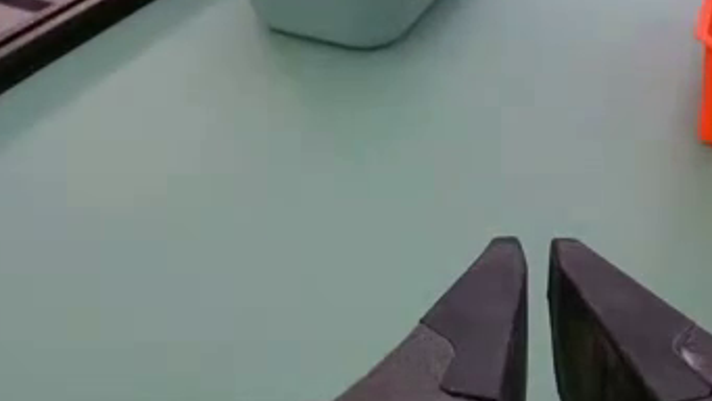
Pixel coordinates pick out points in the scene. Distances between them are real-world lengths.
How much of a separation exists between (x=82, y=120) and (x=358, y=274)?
175mm

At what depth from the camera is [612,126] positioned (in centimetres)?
31.1

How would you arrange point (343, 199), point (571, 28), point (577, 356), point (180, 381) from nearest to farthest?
point (577, 356), point (180, 381), point (343, 199), point (571, 28)

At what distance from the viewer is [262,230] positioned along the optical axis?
29.3 cm

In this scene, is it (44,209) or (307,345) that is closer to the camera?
(307,345)

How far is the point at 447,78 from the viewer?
352mm

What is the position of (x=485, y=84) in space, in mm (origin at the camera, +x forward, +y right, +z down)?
(344, 68, -60)

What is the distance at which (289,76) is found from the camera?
1.202 feet

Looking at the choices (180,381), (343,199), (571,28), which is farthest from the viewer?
(571,28)

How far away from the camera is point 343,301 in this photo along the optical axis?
260 millimetres

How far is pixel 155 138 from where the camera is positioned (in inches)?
13.45

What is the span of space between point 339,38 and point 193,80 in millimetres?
80

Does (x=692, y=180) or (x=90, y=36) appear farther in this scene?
(x=90, y=36)

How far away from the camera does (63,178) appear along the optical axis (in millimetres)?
331

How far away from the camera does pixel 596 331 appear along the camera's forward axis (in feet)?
0.24

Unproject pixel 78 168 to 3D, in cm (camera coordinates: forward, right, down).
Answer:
(33.5, -12.5, -1.6)

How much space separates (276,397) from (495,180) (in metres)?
0.14

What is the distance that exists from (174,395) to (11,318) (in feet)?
0.25

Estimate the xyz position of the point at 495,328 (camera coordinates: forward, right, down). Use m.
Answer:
(0.074, 0.015, 0.014)

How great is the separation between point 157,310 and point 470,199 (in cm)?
13.1

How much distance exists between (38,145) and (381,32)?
172 millimetres

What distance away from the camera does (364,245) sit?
0.28 m

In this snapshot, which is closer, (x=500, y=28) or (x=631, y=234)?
(x=631, y=234)
